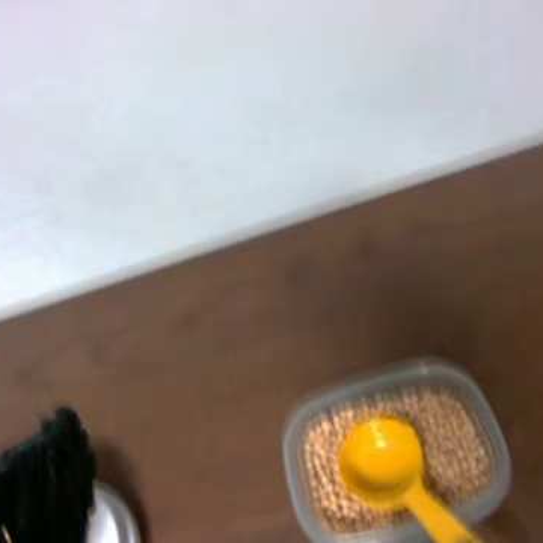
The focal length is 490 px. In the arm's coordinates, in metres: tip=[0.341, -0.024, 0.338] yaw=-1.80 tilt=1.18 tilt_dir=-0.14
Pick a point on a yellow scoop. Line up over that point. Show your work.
Yellow scoop: at (379, 457)
Where the gripper would land: below the picture
Gap right in the picture ≈ -0.009 m
Gap up in the picture ≈ 0.111 m
Picture right, in the arm's axes = (cos(yaw), sin(yaw)) = (cos(-1.80), sin(-1.80)) = (-0.227, -0.974)
Picture up, in the arm's axes = (-sin(yaw), cos(yaw)) = (0.974, -0.227)
Move = gap right × picture right + gap up × picture up = -0.009 × (-0.227, -0.974) + 0.111 × (0.974, -0.227) = (0.110, -0.016) m
New position = tip + move = (0.341, -0.024) + (0.110, -0.016) = (0.451, -0.040) m
Length of the move = √(0.110² + (-0.016)²) = 0.111 m
Lined up before moving (within 0.02 m)? 0.111 ≥ 0.02, so no
